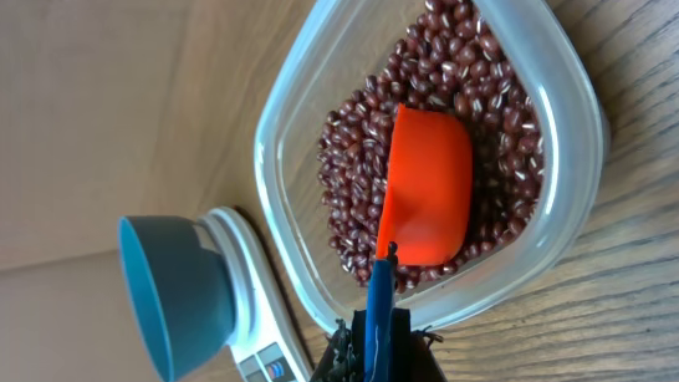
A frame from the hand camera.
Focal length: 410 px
Which sits closer to the camera, the white scale @ [264, 342] or the blue bowl @ [173, 263], in this frame?
A. the blue bowl
B. the white scale
A
The scoop @ [429, 173] length?
A. 2 inches
B. 5 inches
C. 8 inches
D. 3 inches
A
Does the scoop @ [429, 173] surpass 0.8 inches in width?
A. No
B. Yes
B
